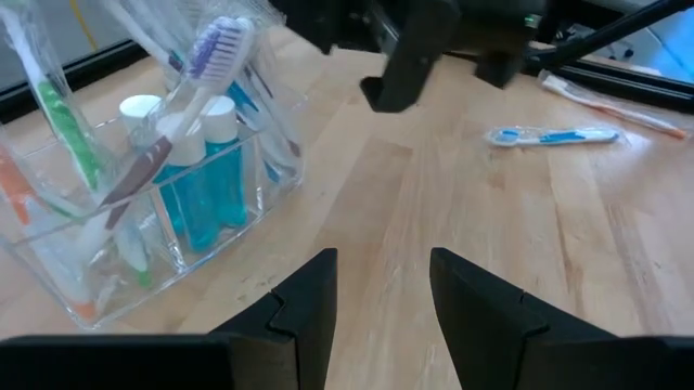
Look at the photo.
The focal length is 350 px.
Q1. My fingers vs the toothbrush at pixel [504, 137]: how far apart, left to right? Give it in millimetres. Roughly is fine. Spell it out.
A1. right one hundred sixty millimetres

Q2. Along the approach direction, how far must the gripper still advance to reach the toothbrush at pixel [504, 137]? Give it in millimetres. Roughly is fine. Spell it out.
A2. two hundred ninety-two millimetres

